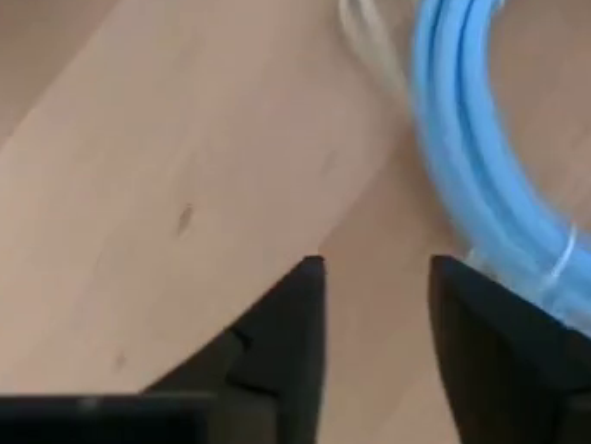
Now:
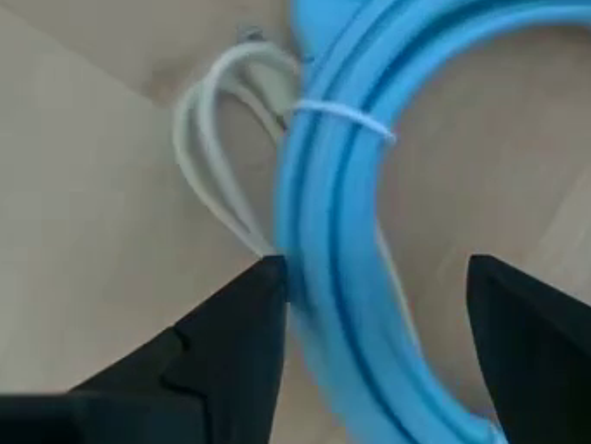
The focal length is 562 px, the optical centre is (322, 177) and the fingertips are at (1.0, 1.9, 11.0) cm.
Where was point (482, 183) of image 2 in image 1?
[561, 68]
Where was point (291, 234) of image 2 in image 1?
[426, 65]
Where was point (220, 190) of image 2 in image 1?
[372, 37]
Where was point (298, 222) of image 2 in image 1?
[432, 56]
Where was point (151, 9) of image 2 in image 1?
out of view
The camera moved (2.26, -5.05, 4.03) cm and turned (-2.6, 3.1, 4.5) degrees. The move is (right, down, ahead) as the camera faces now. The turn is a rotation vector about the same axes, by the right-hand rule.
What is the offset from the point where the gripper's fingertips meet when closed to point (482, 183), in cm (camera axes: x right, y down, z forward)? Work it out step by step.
Same point in image 1: (561, 68)
Lens distortion: small
Without the rotation = (561, 68) rotated by (2.6, -3.1, -4.5) degrees = (518, 27)
Shift in y = 27 - 183 = -156 px
Pixels from centre = 27 - 177 = -150 px
Depth = (focal length · move down - pixels from centre · move ahead) / shift = (562 · (-5.05) - (-150) · 4.03) / (-156) = (-2838.1 - (-604.5)) / (-156) = -2233.6 / (-156) = 14.3 cm
Right of the camera = (x - centre x) · depth / focal length = (482 - 322) · 14.3 / 562 = 4.1 cm
Down from the camera = (y - centre y) · depth / focal length = (183 - 177) · 14.3 / 562 = 0.2 cm
Offset = (right, down, depth) - fingertips = (4.1, 0.2, 14.3) - (1.0, 1.9, 11.0) = (3.1, -1.7, 3.3) cm
Between the fingers? no
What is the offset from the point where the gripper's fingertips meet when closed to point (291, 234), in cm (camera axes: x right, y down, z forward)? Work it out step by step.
Same point in image 1: (426, 65)
Lens distortion: small
Without the rotation = (426, 65) rotated by (2.6, -3.1, -4.5) degrees = (386, 33)
Shift in y = 33 - 234 = -201 px
Pixels from centre = 33 - 177 = -144 px
Depth = (focal length · move down - pixels from centre · move ahead) / shift = (562 · (-5.05) - (-144) · 4.03) / (-201) = (-2838.1 - (-580.32)) / (-201) = -2257.78 / (-201) = 11.2 cm
Right of the camera = (x - centre x) · depth / focal length = (291 - 322) · 11.2 / 562 = -0.6 cm
Down from the camera = (y - centre y) · depth / focal length = (234 - 177) · 11.2 / 562 = 1.1 cm
Offset = (right, down, depth) - fingertips = (-0.6, 1.1, 11.2) - (1.0, 1.9, 11.0) = (-1.6, -0.8, 0.2) cm
Between the fingers? yes
